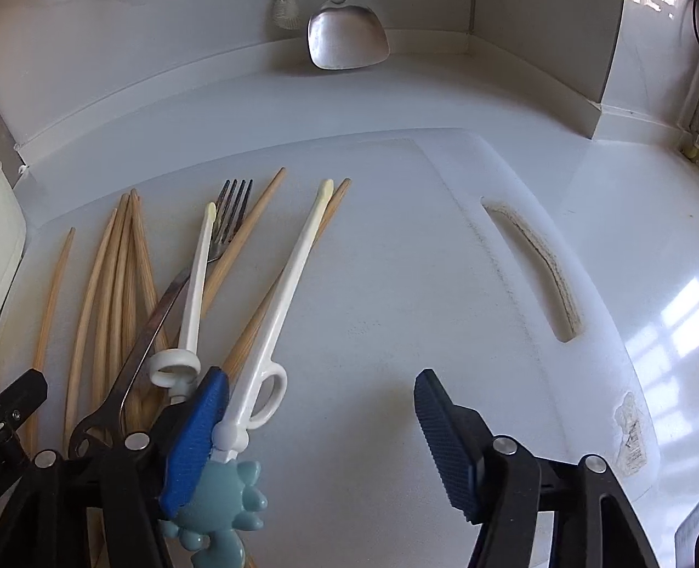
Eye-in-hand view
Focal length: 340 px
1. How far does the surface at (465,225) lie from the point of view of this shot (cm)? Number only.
17.9
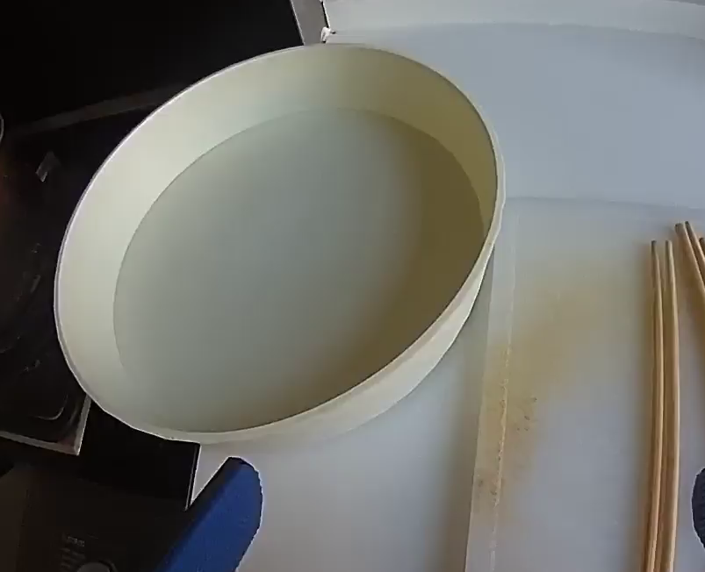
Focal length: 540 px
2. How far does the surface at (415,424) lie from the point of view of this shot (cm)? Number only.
29.1
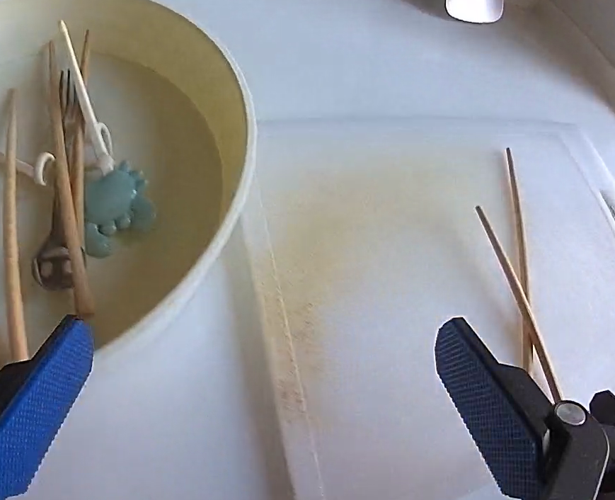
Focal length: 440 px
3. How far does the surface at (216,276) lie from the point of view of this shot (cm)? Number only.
25.1
